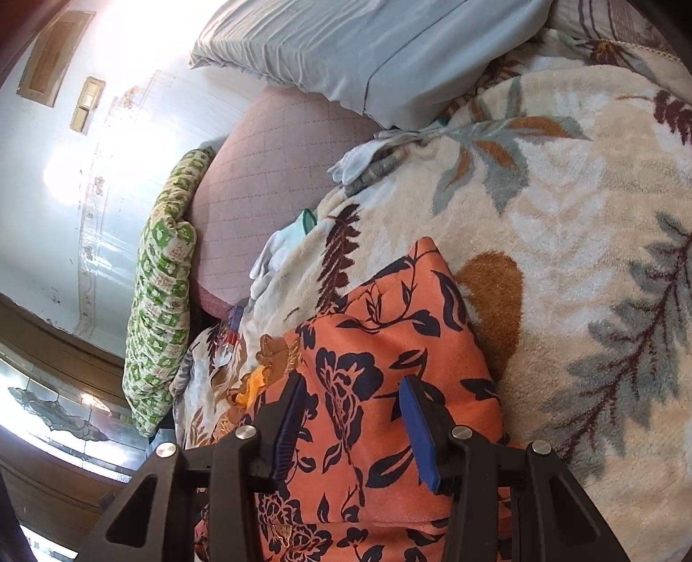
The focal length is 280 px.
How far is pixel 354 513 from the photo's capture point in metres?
0.128

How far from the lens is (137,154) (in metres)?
0.552

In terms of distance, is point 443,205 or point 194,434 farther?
point 194,434

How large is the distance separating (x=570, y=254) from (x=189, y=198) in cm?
60.2

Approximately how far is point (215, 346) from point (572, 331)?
58.8cm

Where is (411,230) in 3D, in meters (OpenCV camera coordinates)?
(0.059, -0.045, 0.239)

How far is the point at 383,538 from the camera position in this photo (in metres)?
0.113

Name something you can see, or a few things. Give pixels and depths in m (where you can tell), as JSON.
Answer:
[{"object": "plush cream blanket", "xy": [567, 241], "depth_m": 0.124}, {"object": "light switch plate", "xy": [88, 105]}, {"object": "pale grey pillow", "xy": [370, 44]}]

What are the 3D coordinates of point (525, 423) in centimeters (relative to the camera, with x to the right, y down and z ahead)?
(9.5, 7.2, 10.7)

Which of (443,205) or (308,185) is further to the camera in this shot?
(308,185)

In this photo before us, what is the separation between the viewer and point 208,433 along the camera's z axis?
40.4 centimetres

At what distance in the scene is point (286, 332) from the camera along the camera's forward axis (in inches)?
11.78

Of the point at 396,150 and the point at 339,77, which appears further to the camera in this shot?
the point at 396,150

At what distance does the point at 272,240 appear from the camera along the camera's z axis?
0.429 m

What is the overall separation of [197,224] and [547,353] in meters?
0.539

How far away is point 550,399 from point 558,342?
0.100 feet

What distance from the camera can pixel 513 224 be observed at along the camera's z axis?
0.522ft

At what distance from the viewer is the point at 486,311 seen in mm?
156
